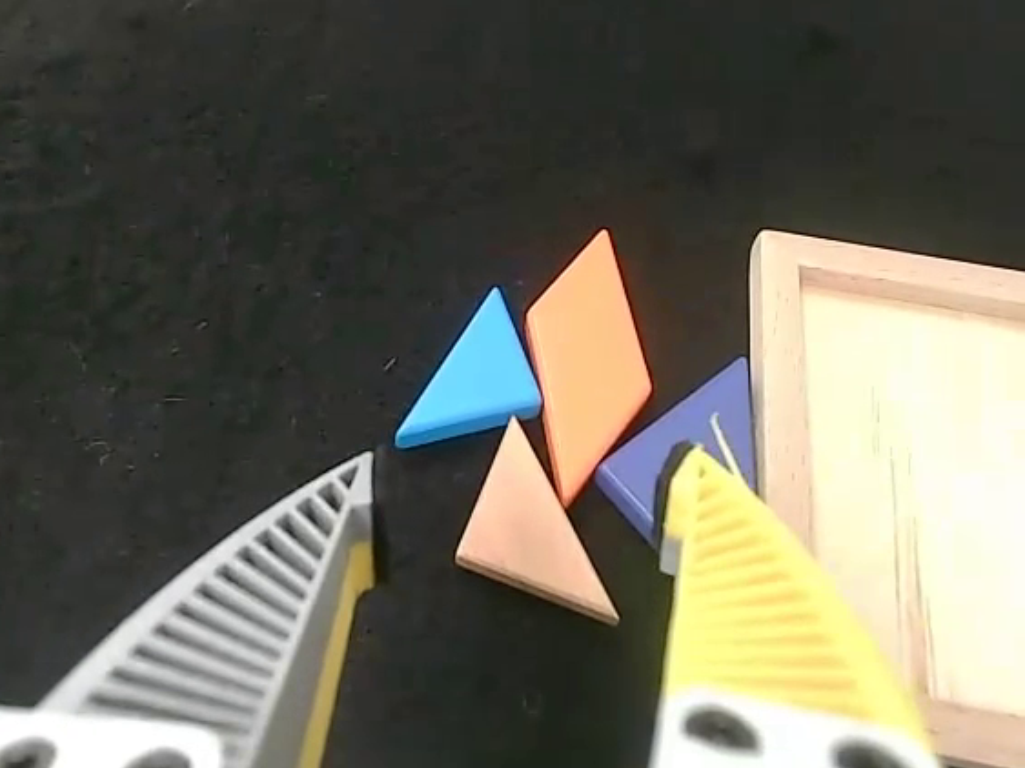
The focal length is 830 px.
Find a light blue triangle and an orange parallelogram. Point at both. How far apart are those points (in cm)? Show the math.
Light blue triangle: pixel (470, 386), depth ≈ 18.7 cm
Orange parallelogram: pixel (588, 363), depth ≈ 19.1 cm
Offset across the image ≈ 2.8 cm
Depth offset = 19.1 - 18.7 = 0.4 cm
Straight-line distance = √(offset across the image² + depth offset²) = √(2.8² + 0.4²) = 2.8 cm
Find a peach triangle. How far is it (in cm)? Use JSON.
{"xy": [532, 526], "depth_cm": 17.3}
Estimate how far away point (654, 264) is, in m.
0.217
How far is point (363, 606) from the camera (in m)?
0.172
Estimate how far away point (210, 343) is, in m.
0.202
